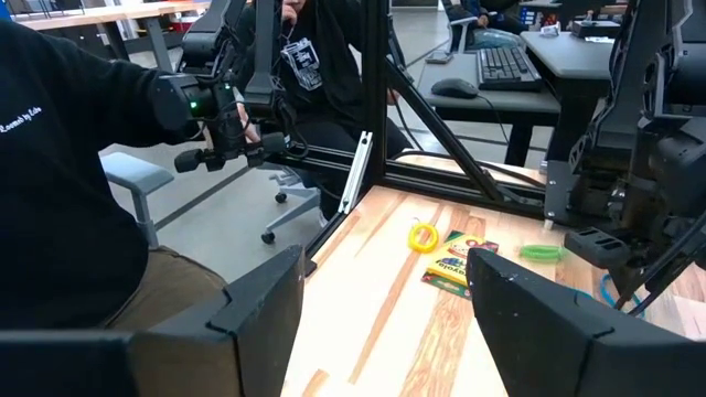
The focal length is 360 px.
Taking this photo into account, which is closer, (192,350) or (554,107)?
(192,350)

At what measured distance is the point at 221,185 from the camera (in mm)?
2351

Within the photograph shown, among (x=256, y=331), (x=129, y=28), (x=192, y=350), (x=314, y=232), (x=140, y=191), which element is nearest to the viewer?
(x=192, y=350)

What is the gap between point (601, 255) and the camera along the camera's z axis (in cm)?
35.3

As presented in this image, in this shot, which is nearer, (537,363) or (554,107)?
(537,363)

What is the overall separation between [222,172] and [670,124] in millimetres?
2491

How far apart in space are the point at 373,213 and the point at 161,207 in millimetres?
1942

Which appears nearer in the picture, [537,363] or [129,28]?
[537,363]

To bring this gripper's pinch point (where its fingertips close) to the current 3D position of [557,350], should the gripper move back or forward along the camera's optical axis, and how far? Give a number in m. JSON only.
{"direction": "back", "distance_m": 0.043}

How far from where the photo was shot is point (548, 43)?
3.545 ft

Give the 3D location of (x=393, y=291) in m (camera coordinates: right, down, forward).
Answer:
(0.052, 0.119, 0.463)

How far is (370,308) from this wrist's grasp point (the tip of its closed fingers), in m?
0.353

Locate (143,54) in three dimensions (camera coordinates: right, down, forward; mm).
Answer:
(-1911, -1327, 3234)

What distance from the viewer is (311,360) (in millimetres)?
386

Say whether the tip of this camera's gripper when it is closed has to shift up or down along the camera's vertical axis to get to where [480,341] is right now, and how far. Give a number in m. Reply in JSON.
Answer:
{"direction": "down", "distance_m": 0.140}

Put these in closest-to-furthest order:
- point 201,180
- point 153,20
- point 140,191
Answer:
point 140,191, point 201,180, point 153,20

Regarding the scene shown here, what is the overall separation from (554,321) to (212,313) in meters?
0.063

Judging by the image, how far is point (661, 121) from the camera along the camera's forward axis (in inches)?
12.63

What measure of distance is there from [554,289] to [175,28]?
389.9 centimetres

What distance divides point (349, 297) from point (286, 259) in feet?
1.249

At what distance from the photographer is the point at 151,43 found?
2845 millimetres

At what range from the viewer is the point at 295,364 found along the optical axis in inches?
15.06

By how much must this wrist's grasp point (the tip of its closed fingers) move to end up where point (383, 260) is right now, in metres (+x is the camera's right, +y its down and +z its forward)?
(0.033, 0.069, 0.405)

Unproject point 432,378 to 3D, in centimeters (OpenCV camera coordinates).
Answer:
(8.1, 18.3, 36.3)

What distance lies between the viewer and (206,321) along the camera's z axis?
61mm

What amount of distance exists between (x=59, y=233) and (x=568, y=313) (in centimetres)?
73.4

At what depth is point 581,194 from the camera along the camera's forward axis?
538 mm
